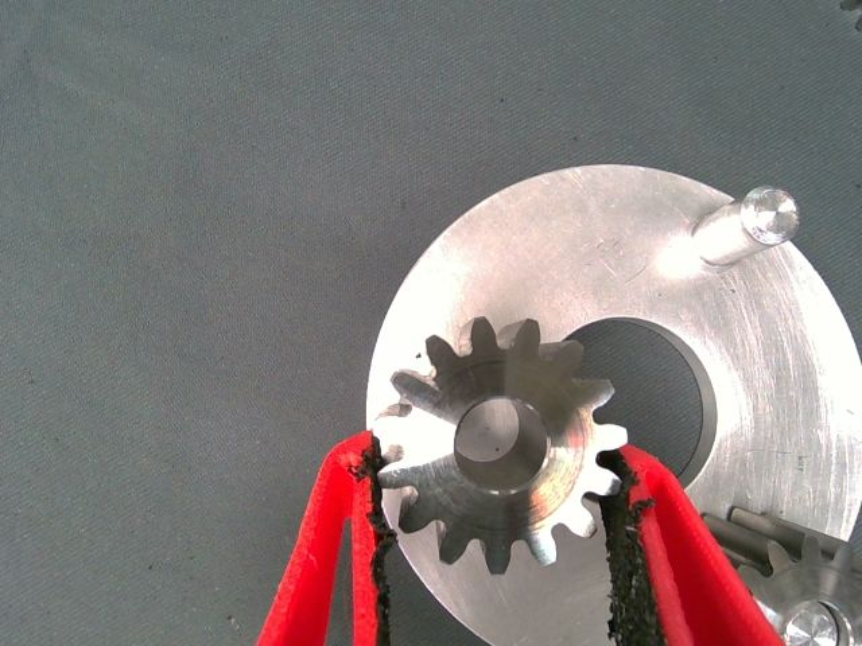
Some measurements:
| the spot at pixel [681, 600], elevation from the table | 7 cm |
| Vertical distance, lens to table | 14 cm |
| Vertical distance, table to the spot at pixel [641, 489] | 6 cm |
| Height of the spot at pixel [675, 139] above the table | 0 cm |
